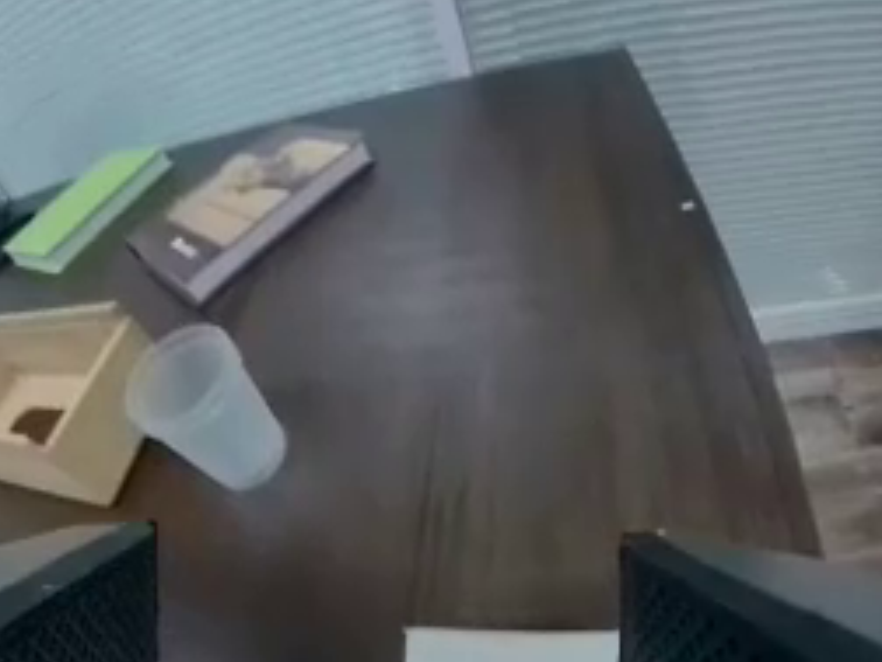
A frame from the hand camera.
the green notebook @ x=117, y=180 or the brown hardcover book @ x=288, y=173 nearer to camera brown hardcover book
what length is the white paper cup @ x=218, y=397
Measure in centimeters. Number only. 10.3
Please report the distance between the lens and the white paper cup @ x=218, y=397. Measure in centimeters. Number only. 26.3
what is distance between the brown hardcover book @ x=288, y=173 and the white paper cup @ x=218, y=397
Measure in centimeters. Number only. 31.9
